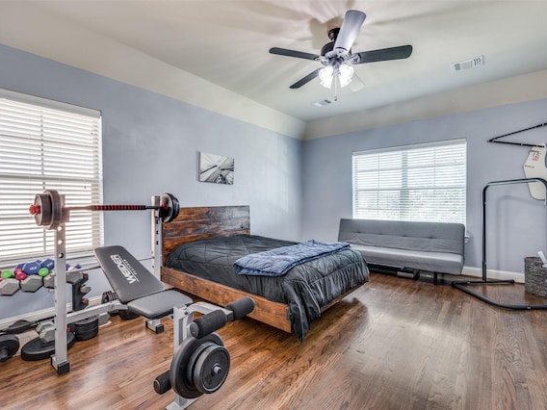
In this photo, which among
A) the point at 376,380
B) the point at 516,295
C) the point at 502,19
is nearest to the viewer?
the point at 376,380

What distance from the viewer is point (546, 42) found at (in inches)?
110

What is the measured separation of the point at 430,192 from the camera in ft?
14.8

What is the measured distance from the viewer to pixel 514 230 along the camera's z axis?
12.4ft

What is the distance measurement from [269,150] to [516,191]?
3968mm

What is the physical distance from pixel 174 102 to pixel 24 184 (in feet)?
6.41

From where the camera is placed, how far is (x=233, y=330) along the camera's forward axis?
250 centimetres

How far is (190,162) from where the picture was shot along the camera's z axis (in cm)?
400

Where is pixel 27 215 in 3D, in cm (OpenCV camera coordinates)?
(-235, 10, 265)

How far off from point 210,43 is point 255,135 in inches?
84.9

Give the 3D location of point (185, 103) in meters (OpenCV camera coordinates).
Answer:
(-1.26, -1.45, 3.90)

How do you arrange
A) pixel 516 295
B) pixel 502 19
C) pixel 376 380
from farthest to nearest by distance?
pixel 516 295 → pixel 502 19 → pixel 376 380

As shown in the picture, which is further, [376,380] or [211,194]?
[211,194]

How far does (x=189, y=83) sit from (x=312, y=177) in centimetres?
322

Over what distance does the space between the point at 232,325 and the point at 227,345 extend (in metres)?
0.36

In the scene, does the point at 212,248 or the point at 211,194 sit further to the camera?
the point at 211,194

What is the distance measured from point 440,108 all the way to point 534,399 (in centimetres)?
402

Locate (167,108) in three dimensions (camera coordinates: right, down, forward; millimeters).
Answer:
(-1436, -1306, 3693)

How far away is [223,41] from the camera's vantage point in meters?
2.88

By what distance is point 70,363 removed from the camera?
204cm

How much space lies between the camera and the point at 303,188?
6139 millimetres

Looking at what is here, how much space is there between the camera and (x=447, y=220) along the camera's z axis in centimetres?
436

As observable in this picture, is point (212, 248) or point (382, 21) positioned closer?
point (382, 21)
